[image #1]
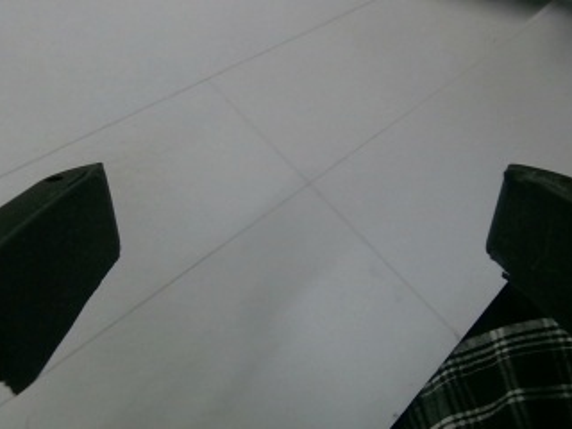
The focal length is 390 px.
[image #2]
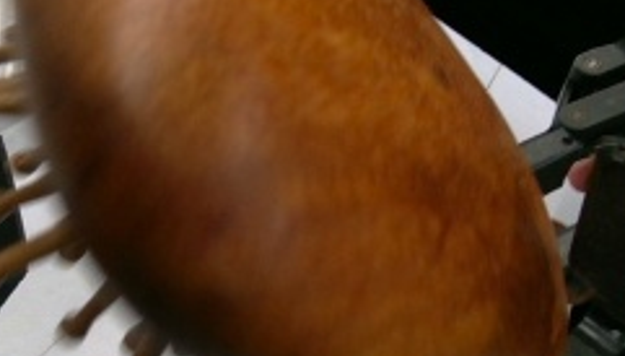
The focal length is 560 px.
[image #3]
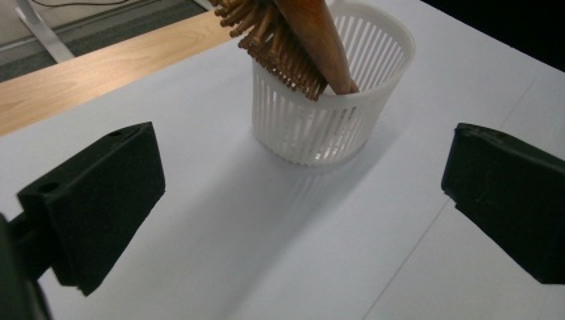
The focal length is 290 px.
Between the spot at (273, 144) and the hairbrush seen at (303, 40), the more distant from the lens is the spot at (273, 144).
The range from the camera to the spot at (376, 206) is 0.248 metres.
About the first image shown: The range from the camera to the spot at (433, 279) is 0.200 metres.
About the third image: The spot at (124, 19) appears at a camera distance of 1.403 metres.
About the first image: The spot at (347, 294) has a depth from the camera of 0.187 metres.
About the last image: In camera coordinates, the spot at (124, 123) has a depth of 0.266 metres.
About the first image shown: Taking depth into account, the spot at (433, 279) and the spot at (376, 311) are 0.038 metres apart.
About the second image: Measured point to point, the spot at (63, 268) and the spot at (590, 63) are 0.201 metres apart.
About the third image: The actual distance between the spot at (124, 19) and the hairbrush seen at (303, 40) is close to 1.628 metres.
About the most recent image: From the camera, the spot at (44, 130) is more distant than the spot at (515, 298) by 0.035 metres.
